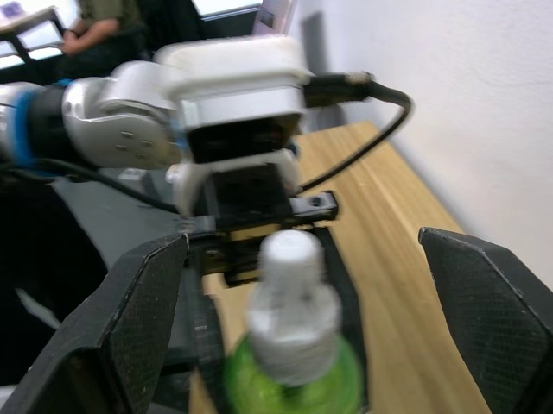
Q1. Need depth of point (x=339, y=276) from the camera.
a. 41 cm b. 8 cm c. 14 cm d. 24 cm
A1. c. 14 cm

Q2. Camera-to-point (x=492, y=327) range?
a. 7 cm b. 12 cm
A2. a. 7 cm

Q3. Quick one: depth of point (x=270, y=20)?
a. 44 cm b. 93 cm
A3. b. 93 cm

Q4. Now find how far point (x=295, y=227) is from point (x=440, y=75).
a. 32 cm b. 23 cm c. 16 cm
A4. a. 32 cm

